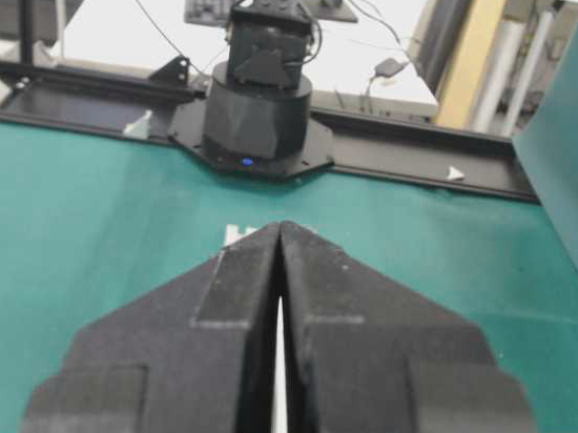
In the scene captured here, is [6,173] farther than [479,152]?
No

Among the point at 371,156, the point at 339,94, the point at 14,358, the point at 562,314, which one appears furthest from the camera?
the point at 339,94

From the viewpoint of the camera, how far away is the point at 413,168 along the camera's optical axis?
0.776 metres

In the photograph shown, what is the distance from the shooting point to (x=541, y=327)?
22.21 inches

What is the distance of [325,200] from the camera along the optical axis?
671mm

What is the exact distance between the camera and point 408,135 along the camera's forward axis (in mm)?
843

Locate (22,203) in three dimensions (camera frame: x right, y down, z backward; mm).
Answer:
(-224, -11, -571)

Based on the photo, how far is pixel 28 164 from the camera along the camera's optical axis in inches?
24.58

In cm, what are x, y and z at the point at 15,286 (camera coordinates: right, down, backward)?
(-19.5, 5.0, -48.4)

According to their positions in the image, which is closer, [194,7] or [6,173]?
[6,173]

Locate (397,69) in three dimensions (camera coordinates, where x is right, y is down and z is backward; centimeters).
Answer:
(18.3, -24.7, -115.4)

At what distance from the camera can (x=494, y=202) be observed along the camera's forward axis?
74.0cm

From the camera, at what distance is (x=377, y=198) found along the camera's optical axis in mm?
697

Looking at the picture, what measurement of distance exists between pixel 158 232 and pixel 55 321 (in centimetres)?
13.4

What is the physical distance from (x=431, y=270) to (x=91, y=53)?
24.58 inches

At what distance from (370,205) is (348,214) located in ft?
0.118

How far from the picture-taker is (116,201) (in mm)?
601

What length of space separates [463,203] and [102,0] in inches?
30.64

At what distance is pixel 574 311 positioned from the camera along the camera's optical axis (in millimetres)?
592

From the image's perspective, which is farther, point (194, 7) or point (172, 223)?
point (194, 7)

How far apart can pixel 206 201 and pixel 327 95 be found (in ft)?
1.590

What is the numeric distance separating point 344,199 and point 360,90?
1.425ft

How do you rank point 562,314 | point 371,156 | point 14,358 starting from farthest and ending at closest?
1. point 371,156
2. point 562,314
3. point 14,358
